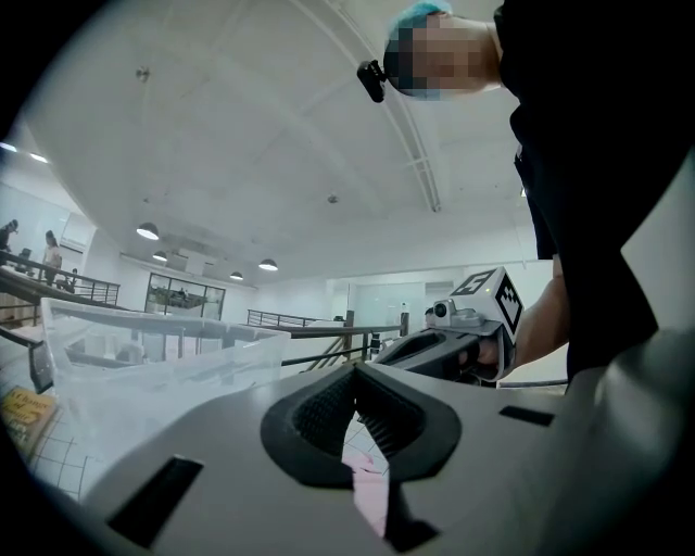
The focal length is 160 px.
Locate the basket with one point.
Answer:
[162, 358]

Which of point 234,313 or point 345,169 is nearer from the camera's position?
point 345,169

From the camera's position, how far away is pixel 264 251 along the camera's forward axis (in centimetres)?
575.8

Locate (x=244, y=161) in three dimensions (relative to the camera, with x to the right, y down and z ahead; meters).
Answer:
(-1.927, -2.183, 2.341)

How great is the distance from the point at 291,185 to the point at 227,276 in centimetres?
507.5

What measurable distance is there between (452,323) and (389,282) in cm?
527.5

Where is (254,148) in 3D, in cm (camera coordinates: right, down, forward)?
(-160.3, -222.6, 211.4)

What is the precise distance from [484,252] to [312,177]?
357.6cm

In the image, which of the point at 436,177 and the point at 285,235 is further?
the point at 285,235

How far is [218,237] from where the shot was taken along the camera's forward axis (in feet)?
15.11

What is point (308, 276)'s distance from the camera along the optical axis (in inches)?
193.16

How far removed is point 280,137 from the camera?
197.9cm

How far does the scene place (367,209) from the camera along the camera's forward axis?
371.5 cm

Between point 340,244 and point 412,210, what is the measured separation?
2034 mm

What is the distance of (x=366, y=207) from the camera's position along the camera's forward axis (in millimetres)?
3674

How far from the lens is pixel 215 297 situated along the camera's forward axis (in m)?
5.81

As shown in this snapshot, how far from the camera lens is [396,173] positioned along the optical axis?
258.8cm

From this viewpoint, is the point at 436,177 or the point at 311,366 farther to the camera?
the point at 311,366
